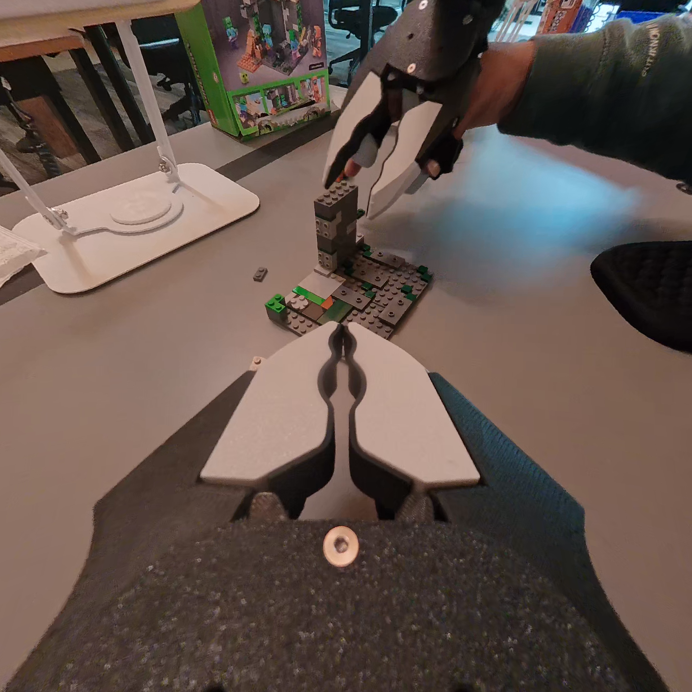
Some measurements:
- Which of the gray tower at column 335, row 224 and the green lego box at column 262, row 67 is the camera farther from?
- The green lego box
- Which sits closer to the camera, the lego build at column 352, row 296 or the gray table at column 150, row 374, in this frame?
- The gray table
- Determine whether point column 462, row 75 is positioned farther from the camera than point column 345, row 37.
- Nope
